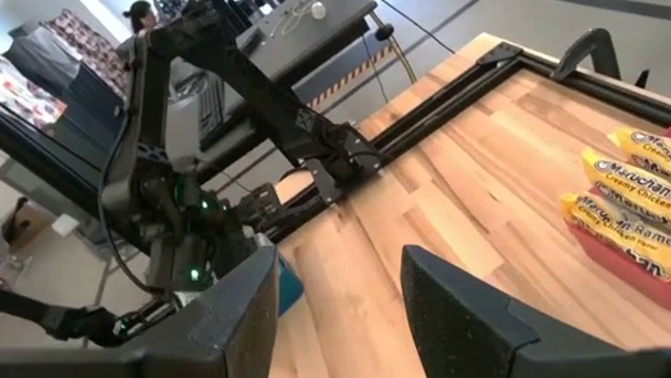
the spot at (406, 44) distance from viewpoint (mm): 3014
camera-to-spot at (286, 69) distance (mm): 1029
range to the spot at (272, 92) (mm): 650
